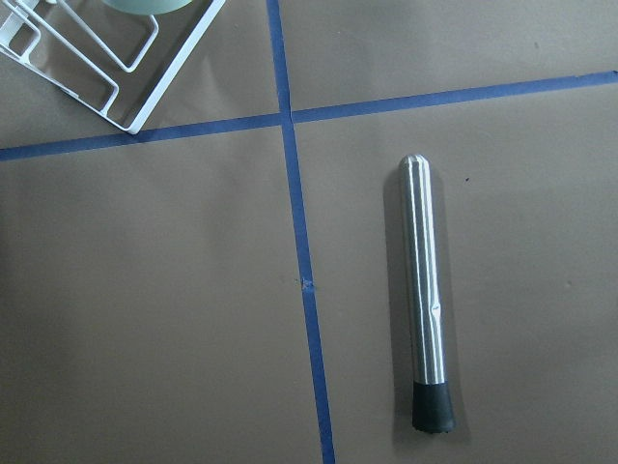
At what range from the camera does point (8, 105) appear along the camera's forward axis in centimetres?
36.2

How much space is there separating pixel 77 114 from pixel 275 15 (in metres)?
0.178

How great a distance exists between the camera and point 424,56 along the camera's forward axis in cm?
35.8

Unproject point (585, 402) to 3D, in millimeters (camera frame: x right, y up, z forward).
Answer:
(218, -133, 353)

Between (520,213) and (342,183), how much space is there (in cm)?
14.3

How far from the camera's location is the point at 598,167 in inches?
13.99

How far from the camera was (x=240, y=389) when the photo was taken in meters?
0.357

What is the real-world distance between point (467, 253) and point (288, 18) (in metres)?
0.236

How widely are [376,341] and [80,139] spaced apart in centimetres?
28.6

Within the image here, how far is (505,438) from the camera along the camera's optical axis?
0.354m

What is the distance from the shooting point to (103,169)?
0.360 m

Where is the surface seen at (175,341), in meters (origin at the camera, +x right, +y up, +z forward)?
(-0.107, -0.085, 0.358)

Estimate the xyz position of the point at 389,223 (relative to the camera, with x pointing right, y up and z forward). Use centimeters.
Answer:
(6.4, 0.9, 35.7)

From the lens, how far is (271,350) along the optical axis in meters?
0.357

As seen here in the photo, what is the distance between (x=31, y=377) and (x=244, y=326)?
0.176 m

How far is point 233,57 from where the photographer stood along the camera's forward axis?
0.360 m

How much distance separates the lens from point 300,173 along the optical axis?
0.358 m

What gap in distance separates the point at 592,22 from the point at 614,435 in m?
0.329
